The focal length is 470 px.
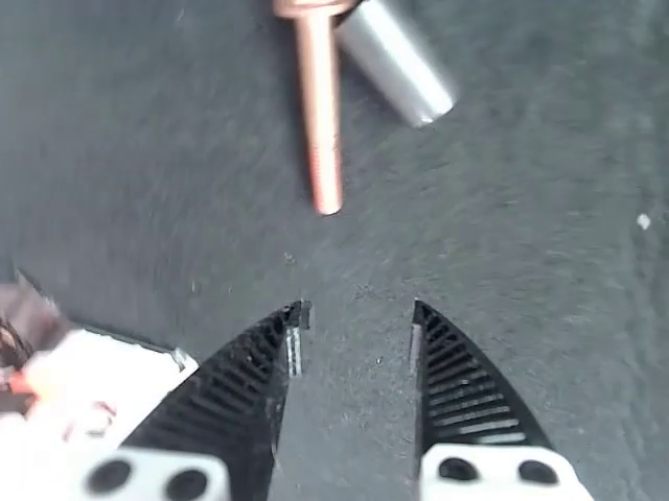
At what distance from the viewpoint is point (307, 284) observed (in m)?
0.199

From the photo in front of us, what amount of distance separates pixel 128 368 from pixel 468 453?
8.28 inches

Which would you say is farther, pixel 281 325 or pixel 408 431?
pixel 408 431

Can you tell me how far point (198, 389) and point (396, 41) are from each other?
0.100m

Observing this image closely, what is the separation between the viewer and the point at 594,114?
142 millimetres

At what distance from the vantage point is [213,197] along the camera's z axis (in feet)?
0.591

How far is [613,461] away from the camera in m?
0.239

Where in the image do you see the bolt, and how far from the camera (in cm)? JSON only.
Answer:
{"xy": [319, 116], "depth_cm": 14.7}

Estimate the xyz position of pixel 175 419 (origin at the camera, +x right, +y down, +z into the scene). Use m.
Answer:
(-0.032, 0.031, 0.088)

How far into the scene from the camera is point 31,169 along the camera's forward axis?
186 mm

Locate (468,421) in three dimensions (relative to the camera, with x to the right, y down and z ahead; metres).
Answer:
(0.023, 0.032, 0.089)

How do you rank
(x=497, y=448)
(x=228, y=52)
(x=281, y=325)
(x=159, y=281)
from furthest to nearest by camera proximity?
(x=159, y=281), (x=228, y=52), (x=281, y=325), (x=497, y=448)

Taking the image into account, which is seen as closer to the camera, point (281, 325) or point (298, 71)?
point (281, 325)

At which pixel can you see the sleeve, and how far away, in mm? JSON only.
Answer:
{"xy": [394, 63], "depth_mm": 130}

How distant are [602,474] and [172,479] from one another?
0.821ft

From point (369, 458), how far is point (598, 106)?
0.218 metres

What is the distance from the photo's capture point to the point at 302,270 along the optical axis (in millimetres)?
195

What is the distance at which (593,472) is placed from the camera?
24.7 centimetres

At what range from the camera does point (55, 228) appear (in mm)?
202
